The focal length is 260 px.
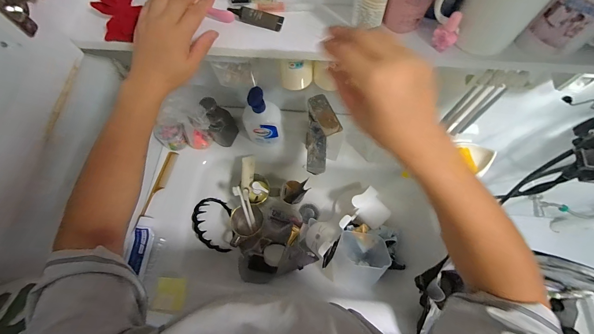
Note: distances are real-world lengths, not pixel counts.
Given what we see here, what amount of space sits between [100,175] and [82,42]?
0.224m

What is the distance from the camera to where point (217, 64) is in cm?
42.7

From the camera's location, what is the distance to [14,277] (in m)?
0.368

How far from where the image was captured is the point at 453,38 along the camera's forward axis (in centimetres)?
33.6

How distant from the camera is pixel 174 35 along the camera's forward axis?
12.46 inches

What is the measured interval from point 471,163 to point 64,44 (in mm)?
781

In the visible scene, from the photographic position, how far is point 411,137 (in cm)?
22.5

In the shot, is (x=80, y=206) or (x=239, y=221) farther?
(x=239, y=221)

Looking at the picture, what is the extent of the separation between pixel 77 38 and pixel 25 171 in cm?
20.3

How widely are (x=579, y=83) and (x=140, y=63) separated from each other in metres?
0.692

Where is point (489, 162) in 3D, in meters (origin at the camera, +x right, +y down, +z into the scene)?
(0.436, -0.010, 0.599)

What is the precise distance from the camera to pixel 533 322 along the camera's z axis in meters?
0.232

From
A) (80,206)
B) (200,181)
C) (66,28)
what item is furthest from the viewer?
(200,181)

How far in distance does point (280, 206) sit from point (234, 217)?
0.137 m

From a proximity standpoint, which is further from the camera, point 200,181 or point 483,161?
point 200,181

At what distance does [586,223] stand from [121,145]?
1.985 metres

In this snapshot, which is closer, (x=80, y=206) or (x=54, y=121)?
(x=80, y=206)

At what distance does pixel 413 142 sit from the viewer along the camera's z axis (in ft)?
0.746

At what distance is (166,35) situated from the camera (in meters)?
0.314

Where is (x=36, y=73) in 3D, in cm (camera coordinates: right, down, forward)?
(-33.3, -12.0, 33.8)

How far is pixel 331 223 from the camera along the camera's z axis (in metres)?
0.768

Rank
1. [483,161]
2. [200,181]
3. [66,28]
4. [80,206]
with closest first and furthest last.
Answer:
[80,206]
[66,28]
[483,161]
[200,181]

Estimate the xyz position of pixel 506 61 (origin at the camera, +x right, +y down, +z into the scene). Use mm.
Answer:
(290, -146, 366)
